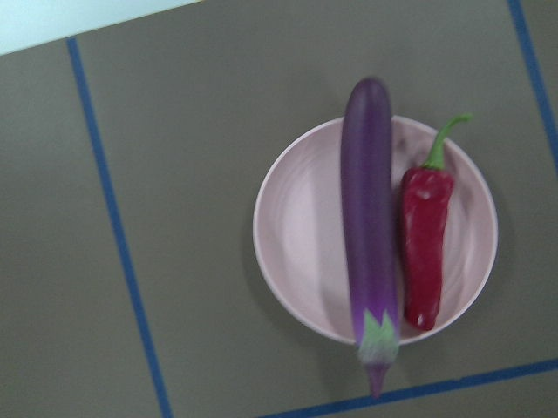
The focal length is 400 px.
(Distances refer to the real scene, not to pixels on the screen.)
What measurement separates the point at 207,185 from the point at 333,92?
0.143m

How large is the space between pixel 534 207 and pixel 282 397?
28.5cm

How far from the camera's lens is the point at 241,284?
1.231 feet

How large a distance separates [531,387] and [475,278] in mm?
116

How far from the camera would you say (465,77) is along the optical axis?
36.0cm

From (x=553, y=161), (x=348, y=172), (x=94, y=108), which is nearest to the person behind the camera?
(x=348, y=172)

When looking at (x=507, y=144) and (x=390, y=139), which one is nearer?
(x=390, y=139)

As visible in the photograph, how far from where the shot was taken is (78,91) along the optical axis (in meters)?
0.387

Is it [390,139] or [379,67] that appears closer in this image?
[390,139]

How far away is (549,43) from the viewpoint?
1.160 feet

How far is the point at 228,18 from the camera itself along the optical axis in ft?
1.230

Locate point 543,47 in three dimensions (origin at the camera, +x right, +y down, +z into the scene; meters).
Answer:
(0.233, -0.144, 0.354)

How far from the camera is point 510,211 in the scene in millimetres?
359

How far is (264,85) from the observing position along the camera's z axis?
14.69 inches

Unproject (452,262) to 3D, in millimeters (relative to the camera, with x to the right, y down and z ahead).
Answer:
(152, 45, 354)

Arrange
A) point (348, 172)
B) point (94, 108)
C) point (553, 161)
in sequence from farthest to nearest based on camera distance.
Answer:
1. point (94, 108)
2. point (553, 161)
3. point (348, 172)

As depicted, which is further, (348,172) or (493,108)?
(493,108)

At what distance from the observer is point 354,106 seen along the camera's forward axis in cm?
32.5

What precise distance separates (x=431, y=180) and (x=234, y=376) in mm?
248

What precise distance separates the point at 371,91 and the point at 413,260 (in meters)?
0.140

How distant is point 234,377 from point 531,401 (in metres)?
0.268

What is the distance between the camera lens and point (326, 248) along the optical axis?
363 millimetres

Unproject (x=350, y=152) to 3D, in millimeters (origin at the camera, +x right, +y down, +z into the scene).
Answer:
(57, -47, 325)
